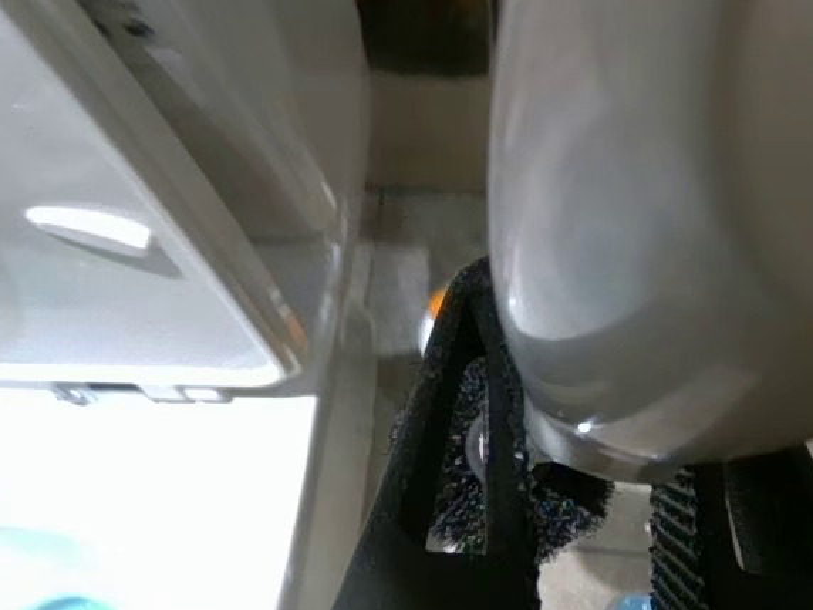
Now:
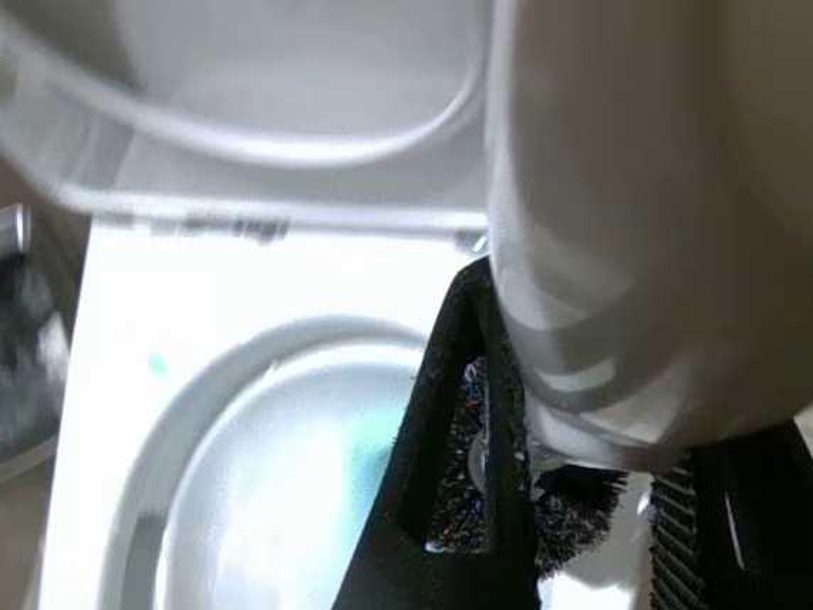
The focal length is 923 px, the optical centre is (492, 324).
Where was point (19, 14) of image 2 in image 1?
out of view
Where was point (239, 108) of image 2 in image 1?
out of view
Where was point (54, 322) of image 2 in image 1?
out of view
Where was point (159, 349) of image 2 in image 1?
out of view
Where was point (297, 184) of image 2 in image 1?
out of view
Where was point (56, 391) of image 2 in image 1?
out of view
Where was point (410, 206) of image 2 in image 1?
out of view
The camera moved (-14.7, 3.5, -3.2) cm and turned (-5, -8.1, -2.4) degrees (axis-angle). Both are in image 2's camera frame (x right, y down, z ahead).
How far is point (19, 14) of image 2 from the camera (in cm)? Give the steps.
In image 1: out of view, so can't triangulate
Estimated depth ≈ 41.6 cm
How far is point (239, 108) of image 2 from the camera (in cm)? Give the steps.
In image 1: out of view, so can't triangulate
Estimated depth ≈ 47.9 cm
